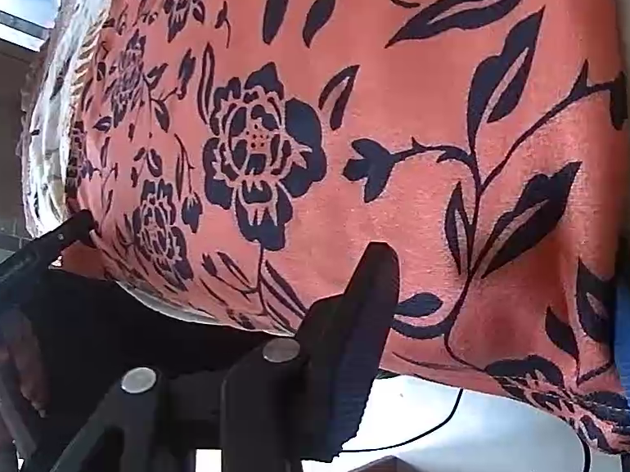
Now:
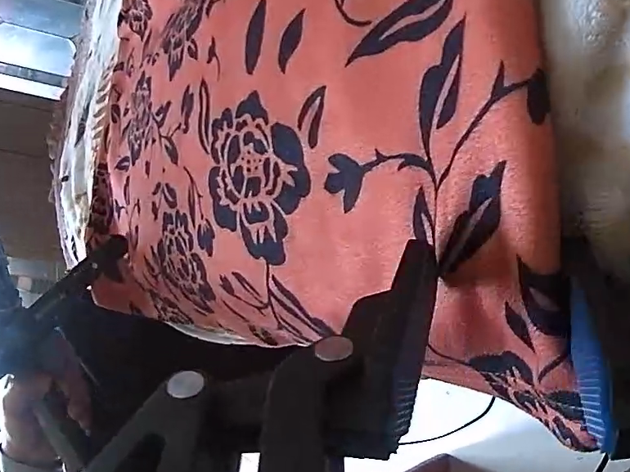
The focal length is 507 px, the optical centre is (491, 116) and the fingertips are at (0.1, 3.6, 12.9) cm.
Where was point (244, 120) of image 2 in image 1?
[254, 92]
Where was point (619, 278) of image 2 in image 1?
out of view
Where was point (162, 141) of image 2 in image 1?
[152, 105]
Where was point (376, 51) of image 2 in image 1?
[424, 35]
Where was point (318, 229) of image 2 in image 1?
[330, 216]
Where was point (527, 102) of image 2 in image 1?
[609, 105]
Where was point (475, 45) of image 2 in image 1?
[554, 40]
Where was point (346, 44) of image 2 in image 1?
[388, 24]
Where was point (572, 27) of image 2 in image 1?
out of view
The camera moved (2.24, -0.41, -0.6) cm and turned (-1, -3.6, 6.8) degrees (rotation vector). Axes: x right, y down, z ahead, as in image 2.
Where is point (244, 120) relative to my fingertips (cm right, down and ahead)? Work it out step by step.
In image 1: (254, 92)
Lens distortion: too large to triangulate
Estimated depth: about 20.5 cm
Right of the camera: about -10.9 cm
Down from the camera: about 0.2 cm
Offset = (right, down, depth) - fingertips = (-10.9, 0.2, 20.5) - (0.1, 3.6, 12.9) = (-11.0, -3.4, 7.6) cm
Between the fingers? no
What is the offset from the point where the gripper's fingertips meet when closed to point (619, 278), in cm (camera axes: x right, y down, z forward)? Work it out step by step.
In image 1: out of view, so can't triangulate
Estimated depth: about 11.5 cm
Right of the camera: about 3.1 cm
Down from the camera: about 3.9 cm
Offset = (right, down, depth) - fingertips = (3.1, 3.9, 11.5) - (0.1, 3.6, 12.9) = (3.0, 0.3, -1.4) cm
Between the fingers? maybe
